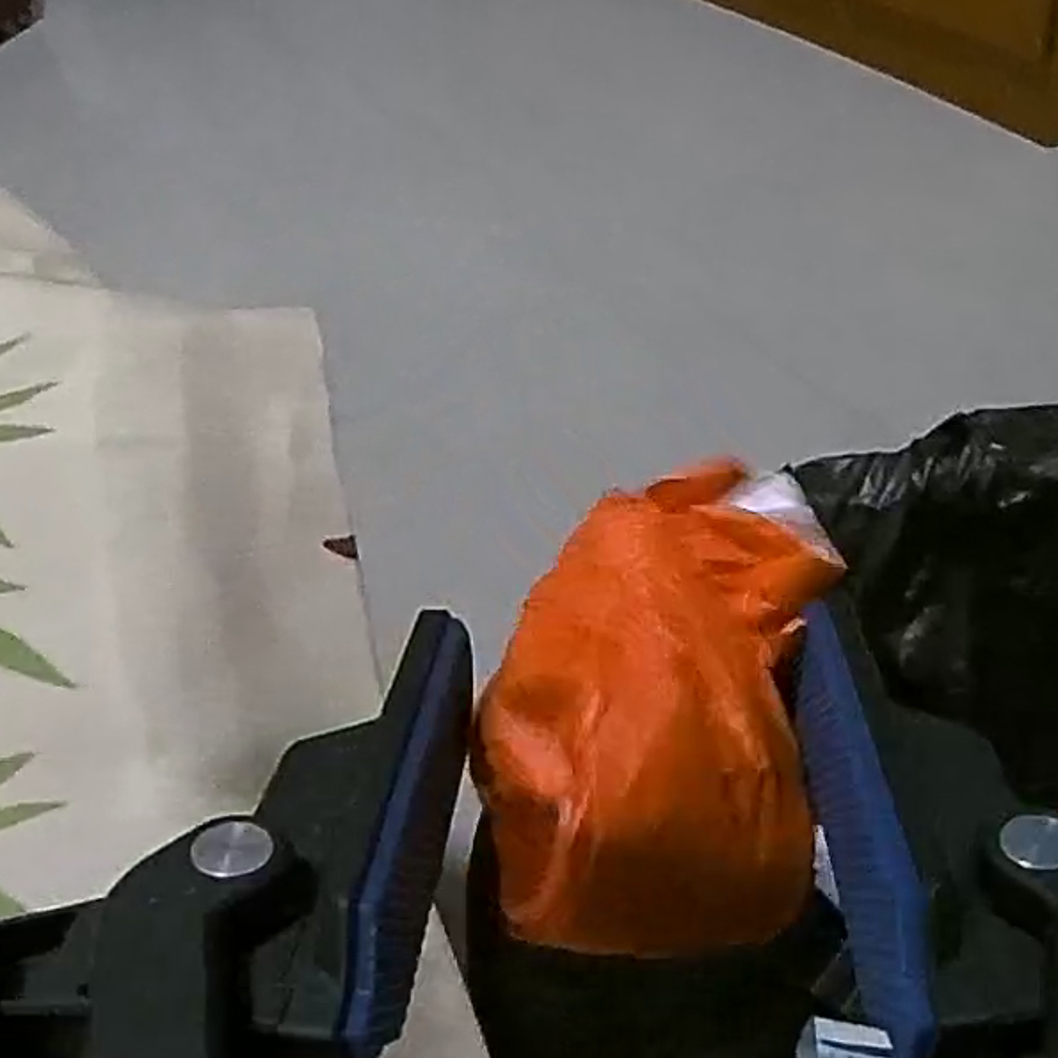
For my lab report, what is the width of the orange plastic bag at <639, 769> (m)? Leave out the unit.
0.030
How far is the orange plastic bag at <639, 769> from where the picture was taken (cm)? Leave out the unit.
9.4
